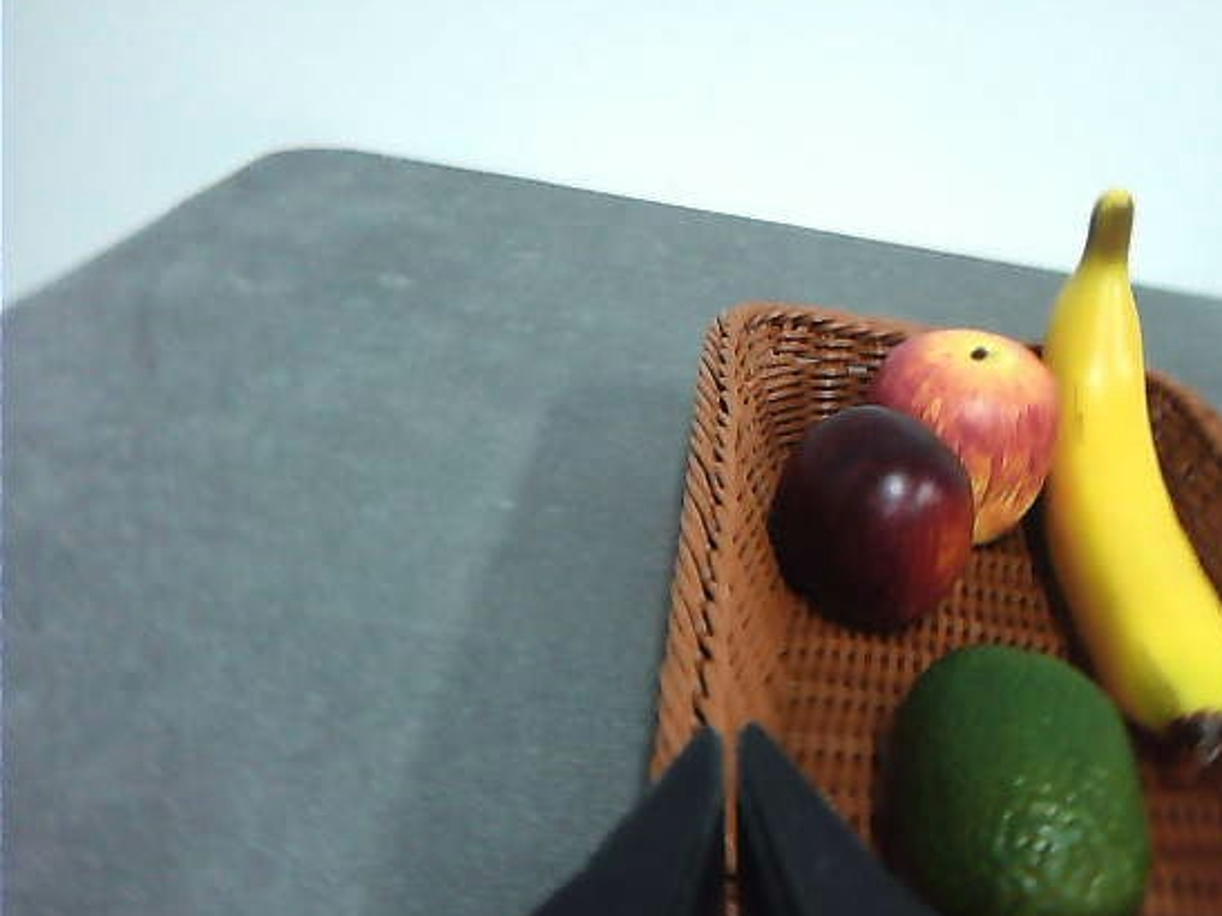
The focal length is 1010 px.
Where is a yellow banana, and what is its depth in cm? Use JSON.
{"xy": [1129, 514], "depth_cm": 33.3}
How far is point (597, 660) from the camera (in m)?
0.304
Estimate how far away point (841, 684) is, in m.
0.300
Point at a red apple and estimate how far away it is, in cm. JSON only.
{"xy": [972, 412], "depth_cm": 33.7}
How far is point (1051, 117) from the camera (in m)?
0.664
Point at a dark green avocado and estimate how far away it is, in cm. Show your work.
Position in the image: (1017, 800)
Opposite edges: (880, 779), (1145, 813)
Span in the image = sqrt((1145 - 880)^2 + (813 - 779)^2) = 267 px
True span: about 6.0 cm
Depth = focal length * true span / span in the image = 1010 * 6.0 / 267 = 22.7 cm
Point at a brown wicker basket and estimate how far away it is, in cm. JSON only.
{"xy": [715, 557], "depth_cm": 25.4}
